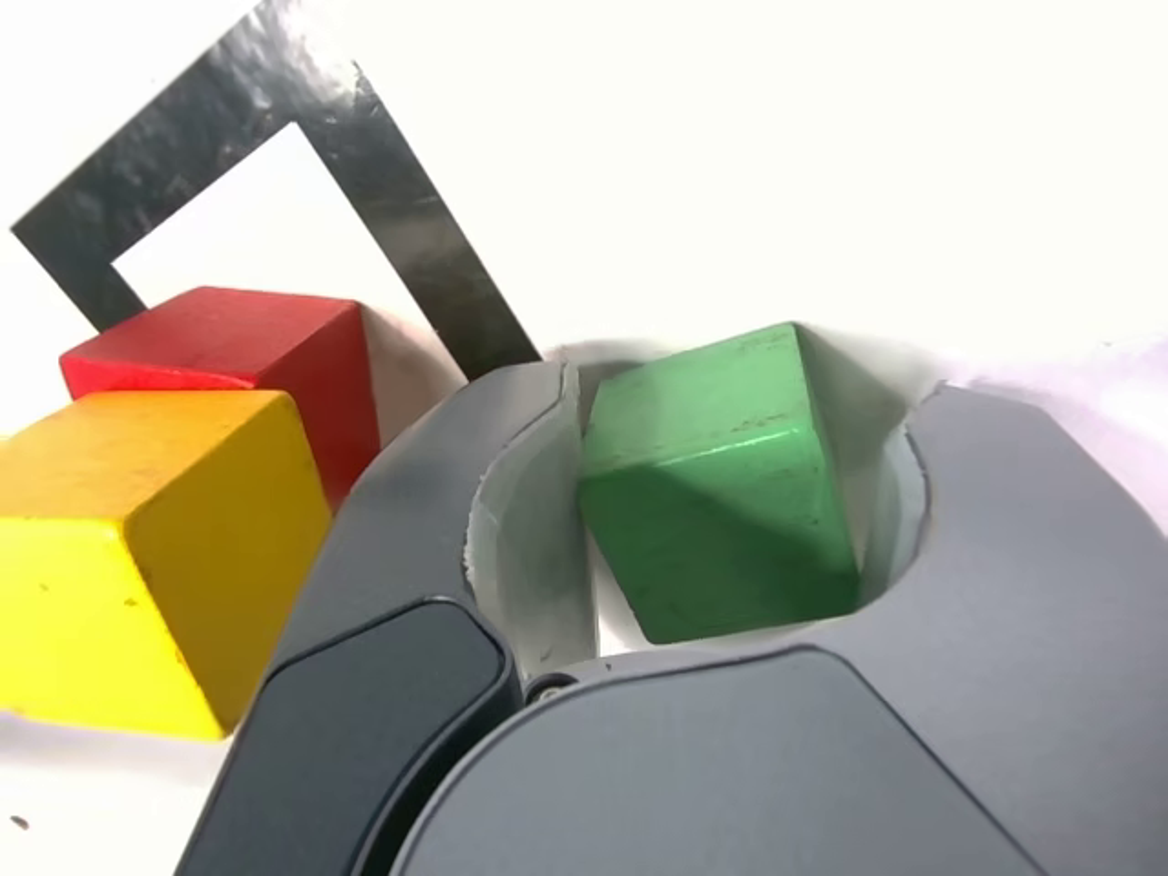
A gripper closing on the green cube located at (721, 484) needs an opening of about 39 millimeters.
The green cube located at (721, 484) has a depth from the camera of 109 millimeters.
